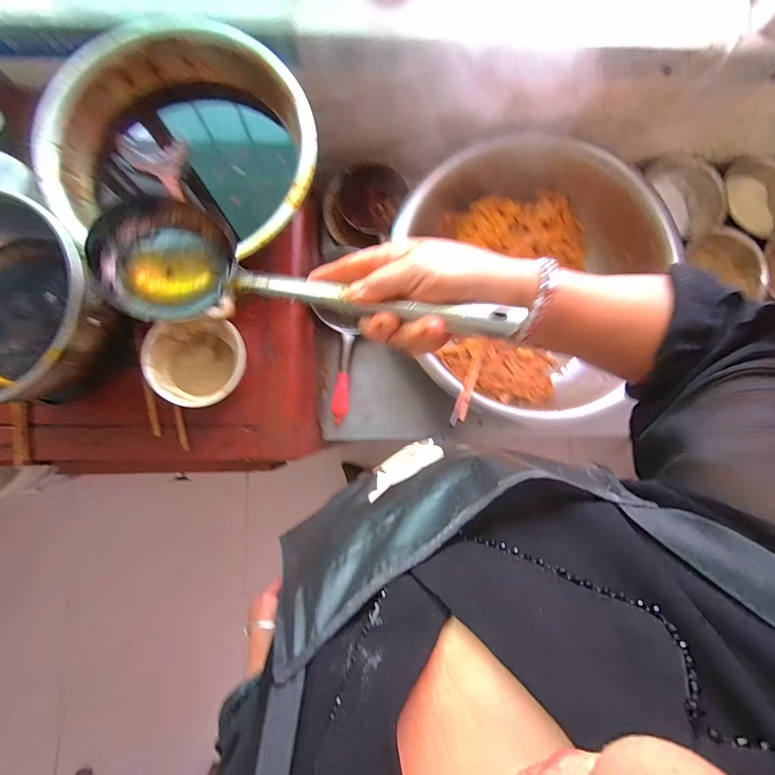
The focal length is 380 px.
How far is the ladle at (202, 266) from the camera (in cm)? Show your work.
Edges: (102, 293), (529, 312)
Real span ≈ 36.6 cm
Span in the image = √((529 − 102)² + (312 − 293)²) = 427 px
Distance from the camera = focal length × real span ÷ span in the image = 380 × 36.6 ÷ 427 = 32.6 cm
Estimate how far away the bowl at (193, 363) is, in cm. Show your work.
Edges: (139, 360), (247, 360)
Real span ≈ 15.7 cm
Span in the image = 247 − 139 = 108 px
Distance from the camera = focal length × real span ÷ span in the image = 380 × 15.7 ÷ 108 = 55.2 cm
